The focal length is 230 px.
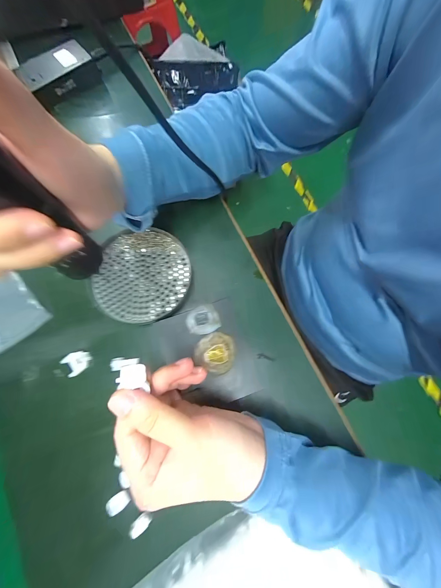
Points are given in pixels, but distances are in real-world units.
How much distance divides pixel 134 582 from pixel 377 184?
1.441 feet

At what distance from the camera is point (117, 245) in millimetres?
276

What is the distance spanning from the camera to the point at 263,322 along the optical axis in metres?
0.295

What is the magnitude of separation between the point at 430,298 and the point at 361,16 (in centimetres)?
24.4

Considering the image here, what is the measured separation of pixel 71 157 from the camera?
0.115 m

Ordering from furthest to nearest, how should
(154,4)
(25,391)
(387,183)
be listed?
(154,4) → (25,391) → (387,183)

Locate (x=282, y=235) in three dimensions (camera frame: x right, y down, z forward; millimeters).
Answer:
(136, -127, 497)

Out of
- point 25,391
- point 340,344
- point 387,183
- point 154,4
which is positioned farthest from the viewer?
point 154,4

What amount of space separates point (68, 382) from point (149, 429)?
0.162m

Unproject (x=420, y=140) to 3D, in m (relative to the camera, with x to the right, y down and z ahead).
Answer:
(0.162, -0.125, 0.184)

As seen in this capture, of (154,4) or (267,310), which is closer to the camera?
(267,310)

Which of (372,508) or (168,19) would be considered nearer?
(372,508)

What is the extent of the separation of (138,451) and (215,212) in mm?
270

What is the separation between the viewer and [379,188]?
0.232 meters

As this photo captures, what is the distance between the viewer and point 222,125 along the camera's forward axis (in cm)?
25.9

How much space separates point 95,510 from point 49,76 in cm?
53.5

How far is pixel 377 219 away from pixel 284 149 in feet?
0.453

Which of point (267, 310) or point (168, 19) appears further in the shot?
point (168, 19)

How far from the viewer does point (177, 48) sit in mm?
872

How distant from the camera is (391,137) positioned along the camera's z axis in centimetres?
20.1

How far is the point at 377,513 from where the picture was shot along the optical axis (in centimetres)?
16.5

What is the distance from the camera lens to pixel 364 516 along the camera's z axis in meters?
0.162

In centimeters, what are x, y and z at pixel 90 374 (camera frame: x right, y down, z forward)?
(-14.2, 8.8, 24.9)
